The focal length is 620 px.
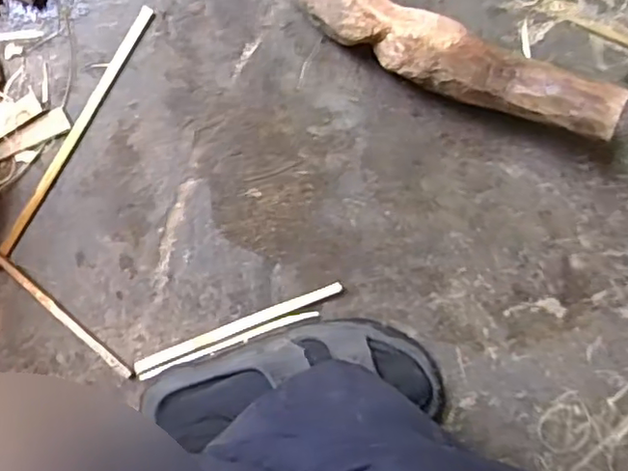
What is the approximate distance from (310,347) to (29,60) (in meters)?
0.34

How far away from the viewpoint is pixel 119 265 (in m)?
0.54

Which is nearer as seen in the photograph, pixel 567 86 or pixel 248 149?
pixel 567 86

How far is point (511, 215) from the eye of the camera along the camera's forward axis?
56.2 centimetres

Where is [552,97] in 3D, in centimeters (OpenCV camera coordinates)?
(17.7, -10.5, 48.4)

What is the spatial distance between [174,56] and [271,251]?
0.19 m

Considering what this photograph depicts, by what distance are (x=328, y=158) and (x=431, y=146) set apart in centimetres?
9.1

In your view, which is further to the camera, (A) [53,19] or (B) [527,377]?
(B) [527,377]

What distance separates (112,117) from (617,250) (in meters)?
0.45

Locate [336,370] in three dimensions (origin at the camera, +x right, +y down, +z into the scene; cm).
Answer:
(1.3, 9.2, 44.7)

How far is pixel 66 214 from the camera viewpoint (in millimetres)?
531

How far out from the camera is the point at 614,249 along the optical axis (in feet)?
1.90

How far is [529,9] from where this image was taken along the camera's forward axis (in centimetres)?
53.9

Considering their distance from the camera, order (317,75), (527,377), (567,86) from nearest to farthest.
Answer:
(567,86), (317,75), (527,377)

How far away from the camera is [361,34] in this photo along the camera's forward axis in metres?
0.48

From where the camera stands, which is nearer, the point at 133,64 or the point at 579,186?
the point at 133,64

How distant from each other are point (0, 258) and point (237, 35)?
0.29 m

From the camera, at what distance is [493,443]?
1.955ft

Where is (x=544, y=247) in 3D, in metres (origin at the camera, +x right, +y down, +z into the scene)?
(0.197, 0.008, 0.574)

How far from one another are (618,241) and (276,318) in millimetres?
303

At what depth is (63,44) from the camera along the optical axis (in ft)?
1.65

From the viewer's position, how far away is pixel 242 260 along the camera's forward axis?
0.55 meters

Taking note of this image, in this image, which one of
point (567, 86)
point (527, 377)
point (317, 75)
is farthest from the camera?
point (527, 377)
